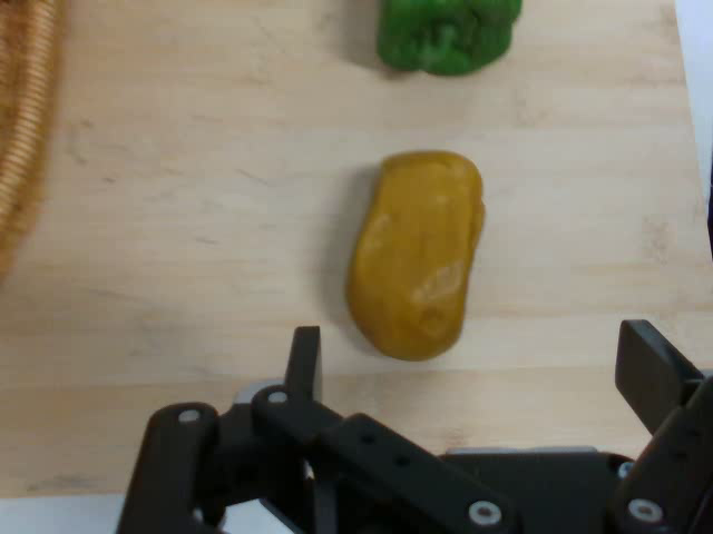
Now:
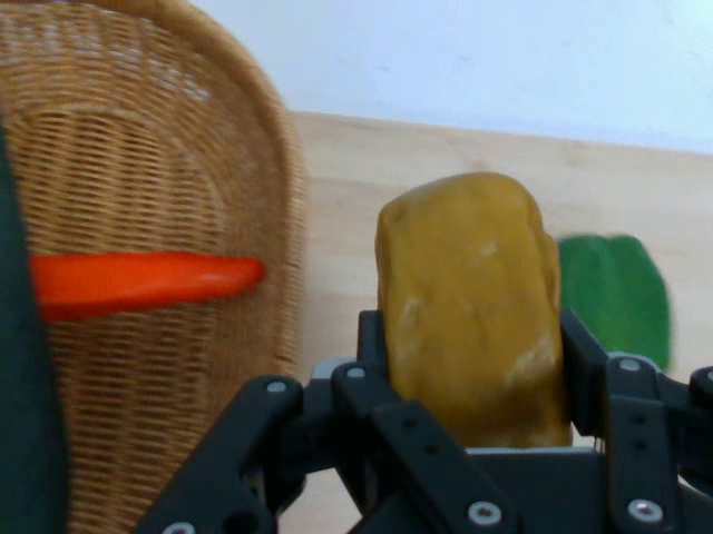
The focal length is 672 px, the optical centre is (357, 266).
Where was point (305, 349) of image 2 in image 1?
[113, 40]
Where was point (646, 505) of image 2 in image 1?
on the gripper
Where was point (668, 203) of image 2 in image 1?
out of view
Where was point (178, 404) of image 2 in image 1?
out of view
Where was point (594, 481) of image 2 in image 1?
on the gripper
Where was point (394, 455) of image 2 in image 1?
on the gripper
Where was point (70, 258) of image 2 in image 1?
out of view
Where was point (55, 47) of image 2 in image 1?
out of view
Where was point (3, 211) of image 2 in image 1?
out of view
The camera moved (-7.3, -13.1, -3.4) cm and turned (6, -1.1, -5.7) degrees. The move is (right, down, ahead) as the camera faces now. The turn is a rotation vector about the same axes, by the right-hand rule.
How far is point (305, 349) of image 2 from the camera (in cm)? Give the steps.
In image 1: (113, 40)
Lens distortion: small
Corrected for the turn = (113, 40) rotated by (-6, 1.1, 5.7) degrees = (154, 96)
Shift in y = 96 - 349 = -253 px
Pixels from centre = 96 - 266 = -170 px
Depth = (focal length * move down - pixels from centre * move ahead) / shift = (672 * (-13.1) - (-170) * (-3.4)) / (-253) = (-8803.2 - 578) / (-253) = -9381.2 / (-253) = 37.1 cm
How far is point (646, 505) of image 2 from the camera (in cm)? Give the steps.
In image 1: it moves with the camera, so can't triangulate
Depth: about 9.5 cm
